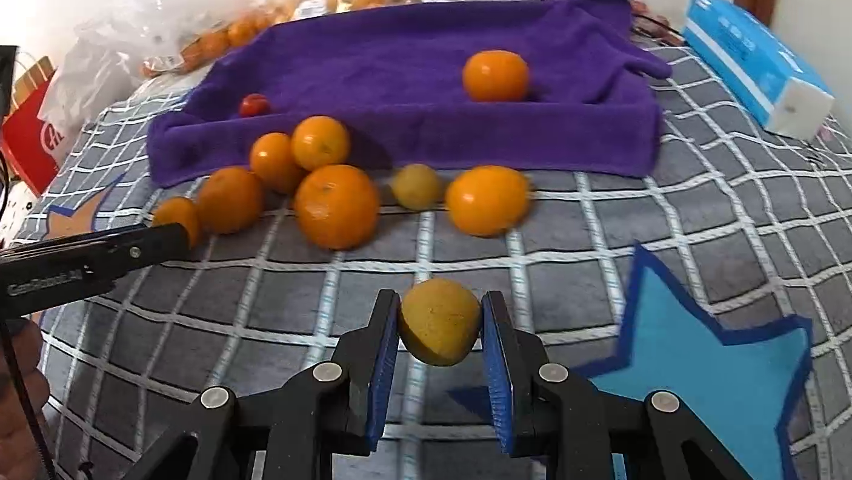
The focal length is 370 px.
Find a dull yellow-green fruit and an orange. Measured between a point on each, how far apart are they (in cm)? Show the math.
Dull yellow-green fruit: pixel (441, 312), depth ~ 10.4 cm
Orange: pixel (488, 200), depth ~ 16.4 cm
Gap across the image ~ 3.9 cm
Depth gap = 16.4 - 10.4 = 6.0 cm
Straight-line distance = sqrt(gap across the image**2 + depth gap**2) = sqrt(3.9**2 + 6.0**2) = 7.2 cm
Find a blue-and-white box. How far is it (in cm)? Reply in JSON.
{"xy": [737, 55], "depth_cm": 22.1}
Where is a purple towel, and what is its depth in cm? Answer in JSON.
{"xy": [384, 68], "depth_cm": 30.3}
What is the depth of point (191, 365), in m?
0.13
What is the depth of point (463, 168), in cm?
20.7
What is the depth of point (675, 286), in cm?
14.2
